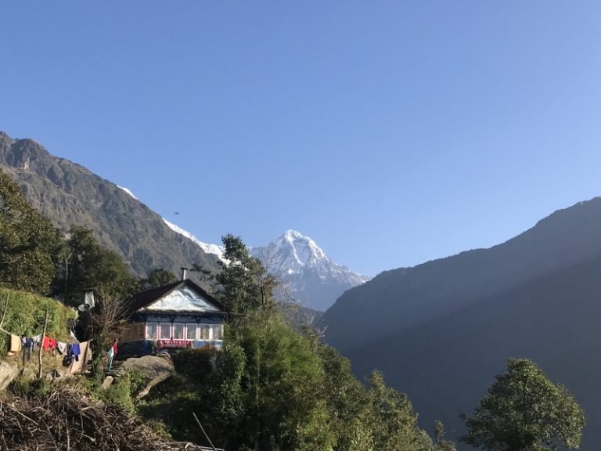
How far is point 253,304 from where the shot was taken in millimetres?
44688

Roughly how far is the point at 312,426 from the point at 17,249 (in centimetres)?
3069

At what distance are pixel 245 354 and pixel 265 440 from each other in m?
3.65

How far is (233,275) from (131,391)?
21679 mm

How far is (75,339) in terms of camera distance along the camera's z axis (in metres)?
28.9

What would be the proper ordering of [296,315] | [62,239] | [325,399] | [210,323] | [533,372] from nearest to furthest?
[325,399] < [533,372] < [210,323] < [296,315] < [62,239]

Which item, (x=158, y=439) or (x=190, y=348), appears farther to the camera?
(x=190, y=348)

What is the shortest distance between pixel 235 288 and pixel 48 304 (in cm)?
2108

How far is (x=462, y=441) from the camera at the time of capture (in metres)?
33.0

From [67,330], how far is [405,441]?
73.9 feet

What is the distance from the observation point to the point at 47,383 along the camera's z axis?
1970 centimetres

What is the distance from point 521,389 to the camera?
30.6 meters

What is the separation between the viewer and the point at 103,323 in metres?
29.8

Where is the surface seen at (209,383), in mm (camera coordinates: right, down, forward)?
(-3842, 6646, 22875)

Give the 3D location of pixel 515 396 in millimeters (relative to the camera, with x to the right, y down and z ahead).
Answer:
(12263, 9761, 30984)

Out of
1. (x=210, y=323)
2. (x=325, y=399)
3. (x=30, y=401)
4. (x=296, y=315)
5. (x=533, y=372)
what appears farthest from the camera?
(x=296, y=315)

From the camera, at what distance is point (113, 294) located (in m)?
39.8

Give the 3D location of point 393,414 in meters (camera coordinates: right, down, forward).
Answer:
(7.08, 14.43, 41.44)

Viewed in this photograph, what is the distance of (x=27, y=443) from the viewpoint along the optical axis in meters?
8.73

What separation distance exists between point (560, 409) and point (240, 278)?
26.6 metres

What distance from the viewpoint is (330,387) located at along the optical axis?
24.2 metres

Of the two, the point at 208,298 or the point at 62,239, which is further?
the point at 62,239

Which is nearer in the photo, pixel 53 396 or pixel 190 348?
pixel 53 396
